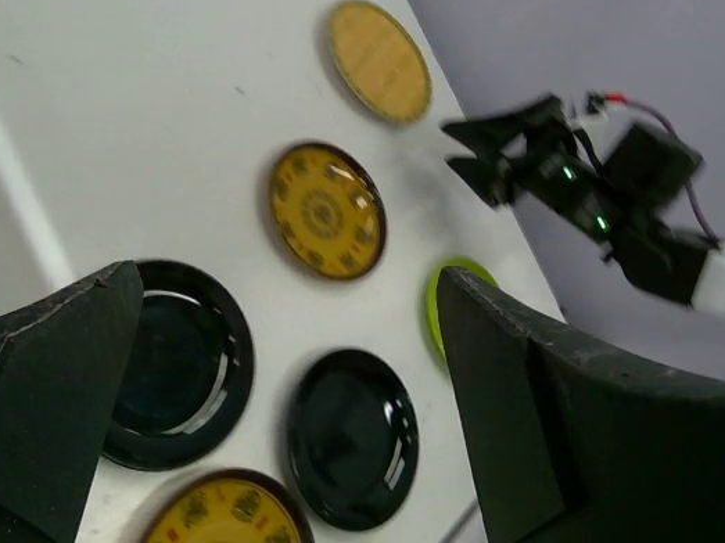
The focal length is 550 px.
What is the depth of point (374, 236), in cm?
58.6
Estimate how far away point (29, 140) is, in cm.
40.7
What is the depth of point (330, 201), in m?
0.571
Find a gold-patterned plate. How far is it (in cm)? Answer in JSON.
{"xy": [326, 207], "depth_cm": 56.5}
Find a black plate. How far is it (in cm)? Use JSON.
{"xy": [351, 414], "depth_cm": 49.1}
